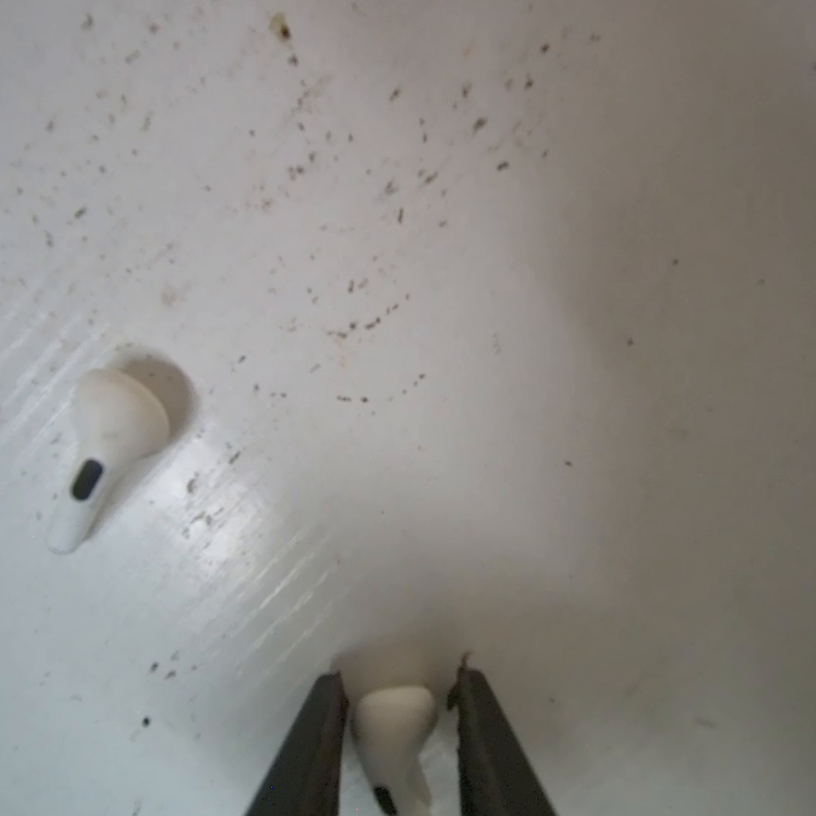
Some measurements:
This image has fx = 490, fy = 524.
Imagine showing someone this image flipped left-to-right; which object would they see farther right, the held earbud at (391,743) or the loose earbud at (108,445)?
The loose earbud.
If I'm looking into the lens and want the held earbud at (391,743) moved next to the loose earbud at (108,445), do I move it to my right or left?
Right.
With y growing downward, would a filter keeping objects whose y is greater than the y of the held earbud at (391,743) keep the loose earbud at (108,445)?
No.
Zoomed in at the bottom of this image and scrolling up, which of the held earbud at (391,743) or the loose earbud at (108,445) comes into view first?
The held earbud.
